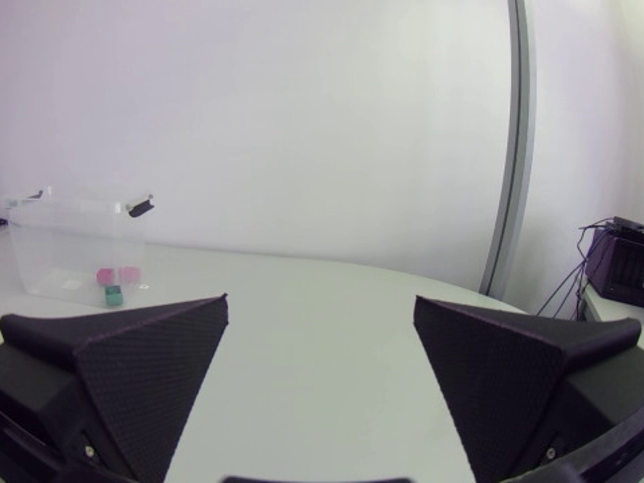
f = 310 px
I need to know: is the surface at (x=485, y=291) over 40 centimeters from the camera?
Yes.
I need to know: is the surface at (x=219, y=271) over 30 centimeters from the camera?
Yes.
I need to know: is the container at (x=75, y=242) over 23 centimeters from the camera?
Yes.
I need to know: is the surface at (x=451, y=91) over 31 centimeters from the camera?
Yes.
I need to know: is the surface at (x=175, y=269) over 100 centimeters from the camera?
No.
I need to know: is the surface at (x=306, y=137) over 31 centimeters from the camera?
Yes.
